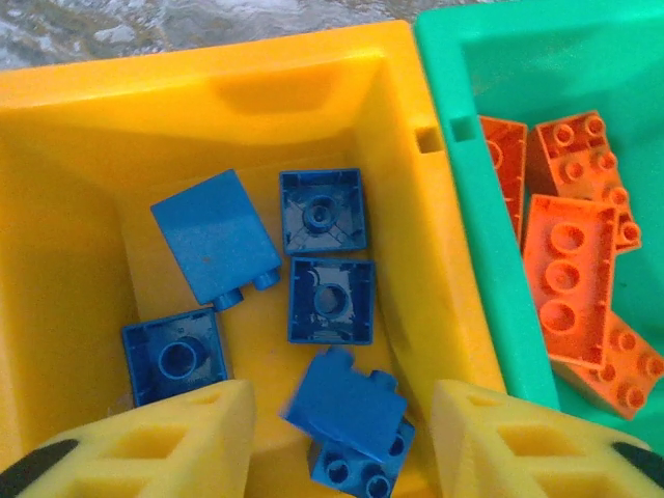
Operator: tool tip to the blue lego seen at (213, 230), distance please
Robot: 7.7 centimeters
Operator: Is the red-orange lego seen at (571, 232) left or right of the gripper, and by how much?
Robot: right: 9.0 centimeters
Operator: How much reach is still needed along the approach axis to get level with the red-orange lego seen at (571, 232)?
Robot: 7.9 centimeters
